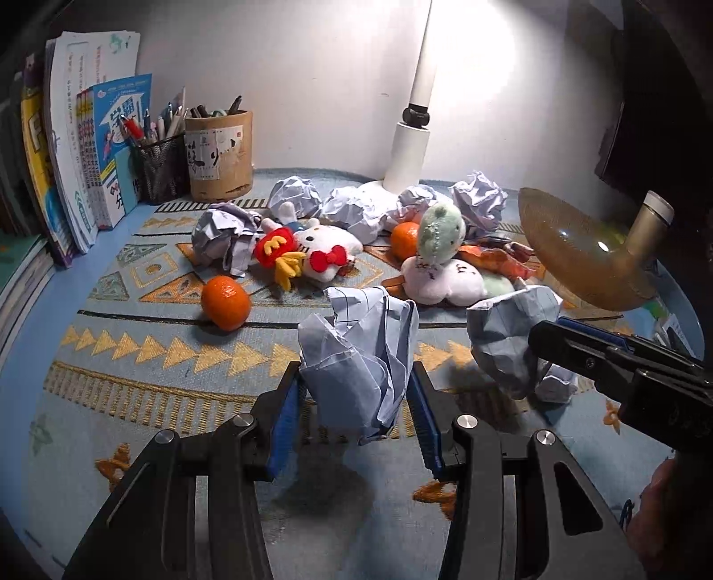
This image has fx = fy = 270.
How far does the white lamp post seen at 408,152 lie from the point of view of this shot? 31.9cm.
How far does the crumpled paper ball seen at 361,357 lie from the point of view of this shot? 9.1cm.
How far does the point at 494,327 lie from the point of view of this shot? 13.0cm.
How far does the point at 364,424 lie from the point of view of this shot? 9.0cm.
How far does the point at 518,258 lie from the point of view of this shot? 26.0cm.
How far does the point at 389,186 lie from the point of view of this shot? 36.2cm.
